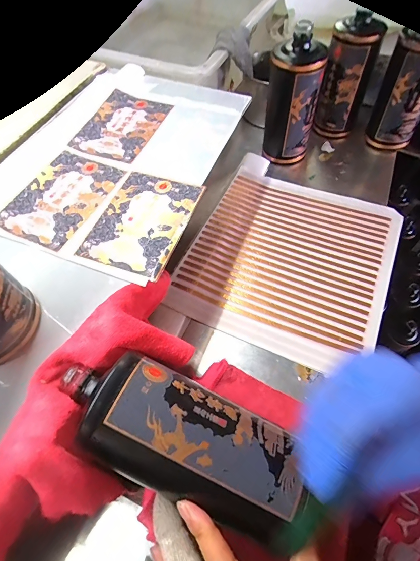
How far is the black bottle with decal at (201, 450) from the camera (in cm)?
23.1
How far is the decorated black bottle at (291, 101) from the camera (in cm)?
52.9
